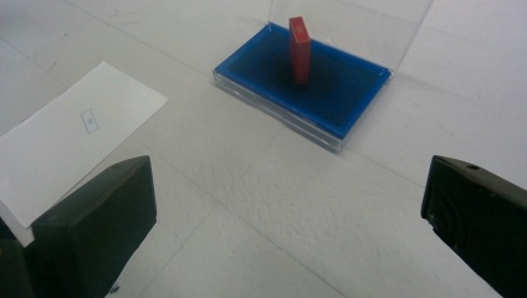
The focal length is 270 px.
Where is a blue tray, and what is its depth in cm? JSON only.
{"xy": [329, 102], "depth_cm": 21.7}
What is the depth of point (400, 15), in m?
0.29
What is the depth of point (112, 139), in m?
0.24
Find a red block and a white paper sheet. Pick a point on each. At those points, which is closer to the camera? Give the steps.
Red block: pixel (298, 40), depth ≈ 19.7 cm
White paper sheet: pixel (54, 148), depth ≈ 23.7 cm
Compare the depths: 19.7 < 23.7
Answer: red block
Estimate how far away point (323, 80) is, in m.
0.23
